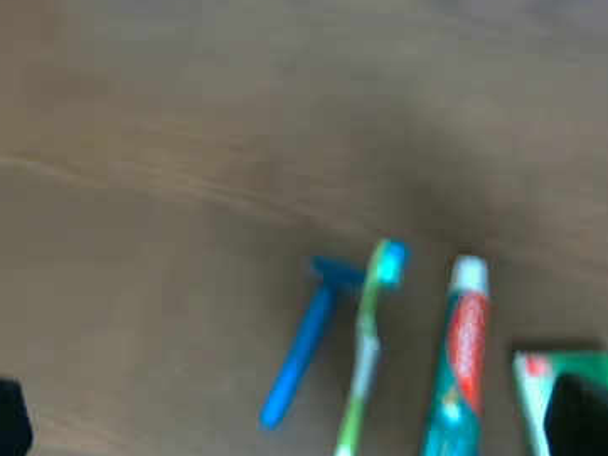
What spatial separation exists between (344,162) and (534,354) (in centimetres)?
18.5

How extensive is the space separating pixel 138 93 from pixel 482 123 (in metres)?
0.288

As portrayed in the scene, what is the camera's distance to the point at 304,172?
420 millimetres

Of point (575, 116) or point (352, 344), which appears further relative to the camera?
point (575, 116)

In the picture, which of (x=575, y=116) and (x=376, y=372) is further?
(x=575, y=116)

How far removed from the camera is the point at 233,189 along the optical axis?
418mm

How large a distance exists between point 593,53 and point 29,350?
48.9 cm

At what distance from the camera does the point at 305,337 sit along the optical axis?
1.156 feet

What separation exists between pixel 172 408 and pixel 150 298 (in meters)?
0.078

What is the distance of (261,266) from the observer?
38.7cm

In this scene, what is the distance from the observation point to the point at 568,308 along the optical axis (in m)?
0.358

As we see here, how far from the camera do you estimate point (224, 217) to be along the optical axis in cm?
40.7

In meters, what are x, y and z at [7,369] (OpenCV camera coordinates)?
(-0.204, 0.097, 0.366)

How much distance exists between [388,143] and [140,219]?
0.652ft

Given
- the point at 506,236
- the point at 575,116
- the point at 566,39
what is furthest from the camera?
the point at 566,39

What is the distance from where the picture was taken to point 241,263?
0.389 m

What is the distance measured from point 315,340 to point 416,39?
27.8 cm

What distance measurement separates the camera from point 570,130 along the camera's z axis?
418mm

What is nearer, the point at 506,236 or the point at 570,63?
the point at 506,236

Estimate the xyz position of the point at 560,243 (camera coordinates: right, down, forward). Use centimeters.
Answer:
(17.2, 1.0, 37.8)

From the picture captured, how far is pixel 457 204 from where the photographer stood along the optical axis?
15.65 inches

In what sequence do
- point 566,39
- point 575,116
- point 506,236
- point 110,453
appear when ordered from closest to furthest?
1. point 110,453
2. point 506,236
3. point 575,116
4. point 566,39

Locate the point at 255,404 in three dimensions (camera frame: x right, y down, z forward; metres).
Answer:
(-0.031, 0.110, 0.345)
